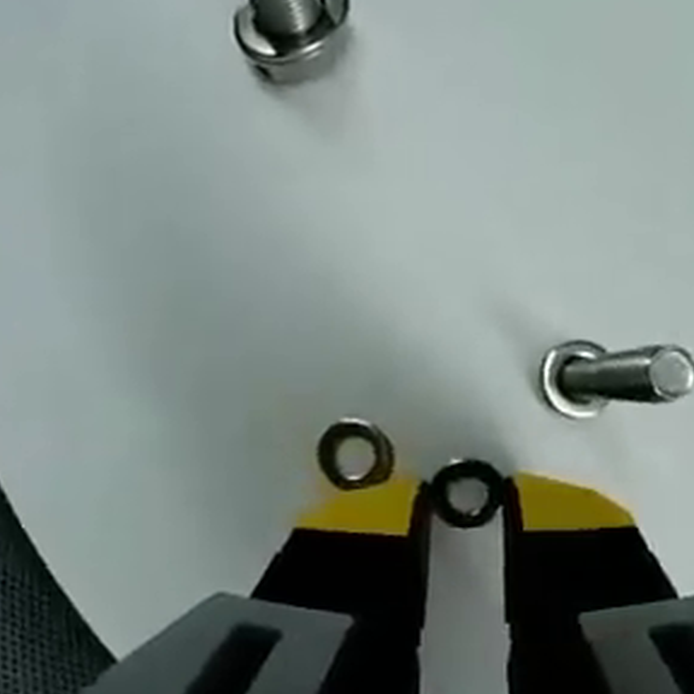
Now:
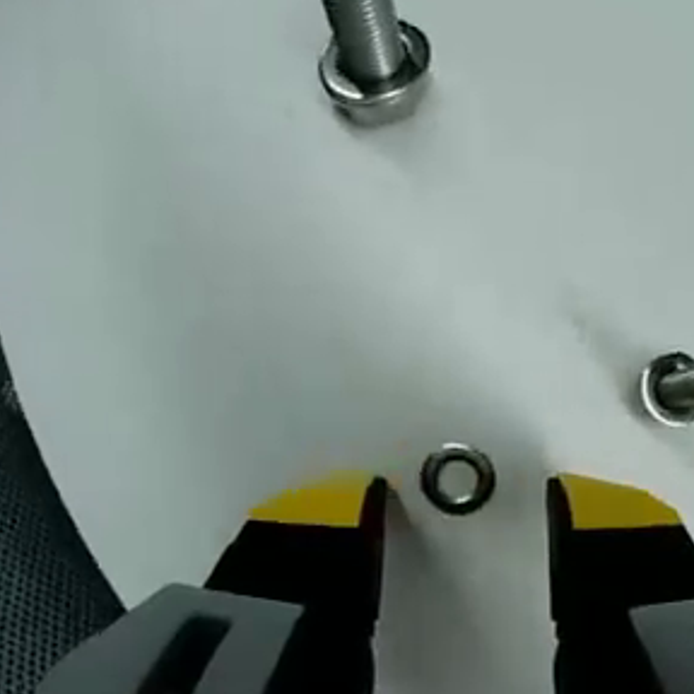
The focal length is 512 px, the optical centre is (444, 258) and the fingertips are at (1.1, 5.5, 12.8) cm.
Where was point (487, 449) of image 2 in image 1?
[388, 429]
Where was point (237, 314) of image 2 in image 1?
[149, 282]
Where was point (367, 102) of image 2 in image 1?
[282, 59]
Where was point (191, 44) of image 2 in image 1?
out of view
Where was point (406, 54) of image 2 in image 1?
[322, 7]
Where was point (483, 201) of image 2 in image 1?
[394, 167]
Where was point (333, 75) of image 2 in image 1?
[249, 31]
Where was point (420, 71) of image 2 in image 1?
[336, 25]
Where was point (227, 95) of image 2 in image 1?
[149, 51]
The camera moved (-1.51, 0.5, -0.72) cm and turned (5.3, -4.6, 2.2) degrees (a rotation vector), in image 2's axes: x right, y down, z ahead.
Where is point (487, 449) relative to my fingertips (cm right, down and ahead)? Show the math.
Match in image 1: (388, 429)
Lens distortion: too large to triangulate
Depth by eye ≈ 13.1 cm
Right of the camera ≈ 1.2 cm
Down from the camera ≈ 5.2 cm
From the fingertips = (right, down, depth) - fingertips = (1.2, 5.2, 13.1) - (1.1, 5.5, 12.8) = (0.1, -0.3, 0.3) cm
Is that point where the fingertips would close? yes
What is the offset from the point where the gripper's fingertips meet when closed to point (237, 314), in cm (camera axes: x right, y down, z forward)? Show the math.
Match in image 1: (149, 282)
Lens distortion: too large to triangulate
Depth by eye ≈ 14.7 cm
Right of the camera ≈ -6.3 cm
Down from the camera ≈ 1.7 cm
From the fingertips = (right, down, depth) - fingertips = (-6.3, 1.7, 14.7) - (1.1, 5.5, 12.8) = (-7.4, -3.8, 1.9) cm
Is that point where the fingertips would close? no
